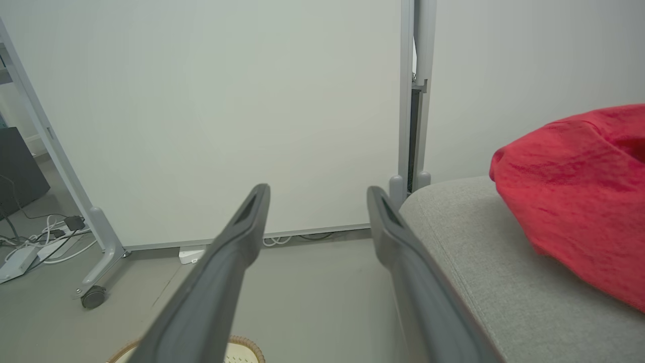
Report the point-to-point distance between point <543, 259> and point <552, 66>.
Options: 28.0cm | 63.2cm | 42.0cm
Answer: 63.2cm
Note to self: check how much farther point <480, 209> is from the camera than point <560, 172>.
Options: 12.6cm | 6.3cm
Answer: 12.6cm
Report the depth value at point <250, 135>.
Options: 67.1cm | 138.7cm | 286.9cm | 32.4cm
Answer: 67.1cm
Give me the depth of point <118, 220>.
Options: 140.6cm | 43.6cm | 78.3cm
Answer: 78.3cm
